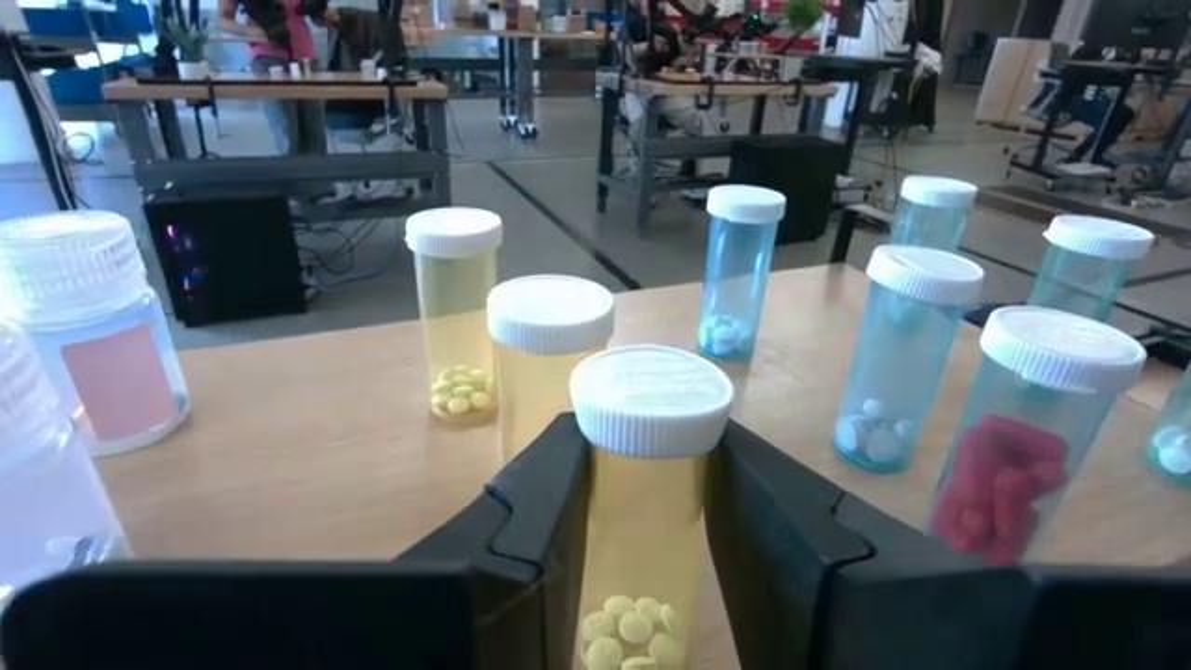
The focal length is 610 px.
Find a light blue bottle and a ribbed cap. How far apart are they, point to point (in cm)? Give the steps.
Light blue bottle: pixel (747, 207), depth ≈ 20.9 cm
Ribbed cap: pixel (1056, 347), depth ≈ 11.9 cm
Gap across the image ≈ 6.2 cm
Depth gap = 20.9 - 11.9 = 9.0 cm
Straight-line distance = sqrt(gap across the image^2 + depth gap^2) = sqrt(6.2^2 + 9.0^2) = 10.9 cm
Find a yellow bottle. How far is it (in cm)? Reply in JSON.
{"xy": [652, 393], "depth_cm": 9.8}
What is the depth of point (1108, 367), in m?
0.117
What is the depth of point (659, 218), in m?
3.867
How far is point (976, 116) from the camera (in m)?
5.371
